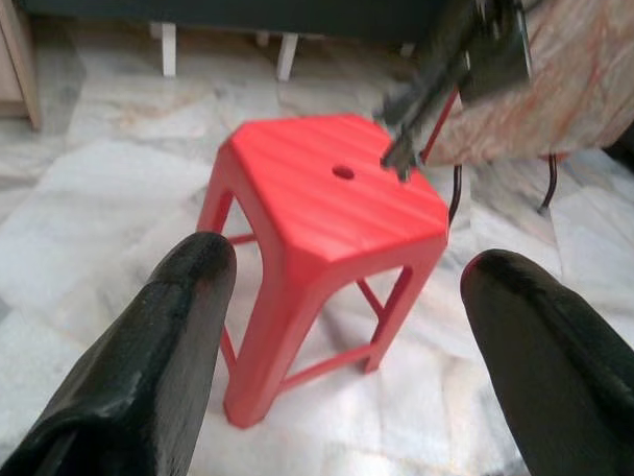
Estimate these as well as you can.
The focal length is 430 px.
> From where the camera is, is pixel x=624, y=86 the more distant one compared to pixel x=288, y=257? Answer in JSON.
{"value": true}
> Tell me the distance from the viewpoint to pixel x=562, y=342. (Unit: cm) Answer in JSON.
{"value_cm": 7}
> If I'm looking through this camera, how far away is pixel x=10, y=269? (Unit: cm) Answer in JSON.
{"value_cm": 84}
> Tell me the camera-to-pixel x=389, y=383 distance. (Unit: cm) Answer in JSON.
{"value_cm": 89}
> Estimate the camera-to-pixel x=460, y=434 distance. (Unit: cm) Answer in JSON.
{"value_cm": 85}
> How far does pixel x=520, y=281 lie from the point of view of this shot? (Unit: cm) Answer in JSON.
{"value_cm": 8}
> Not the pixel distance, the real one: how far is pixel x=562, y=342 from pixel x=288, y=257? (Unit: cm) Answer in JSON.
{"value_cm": 43}
